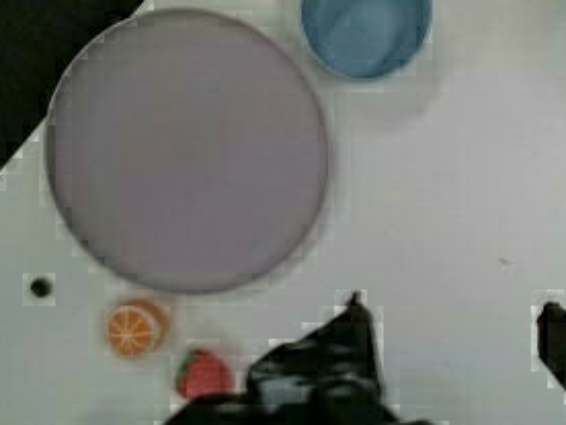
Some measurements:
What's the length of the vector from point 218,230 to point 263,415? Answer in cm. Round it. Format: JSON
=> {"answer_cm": 41}
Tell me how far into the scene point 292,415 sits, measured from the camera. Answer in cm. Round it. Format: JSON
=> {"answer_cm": 11}
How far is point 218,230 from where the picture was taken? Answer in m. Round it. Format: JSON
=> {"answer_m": 0.52}
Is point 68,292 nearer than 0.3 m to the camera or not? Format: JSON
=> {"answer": false}
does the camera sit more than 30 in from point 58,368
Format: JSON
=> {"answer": false}
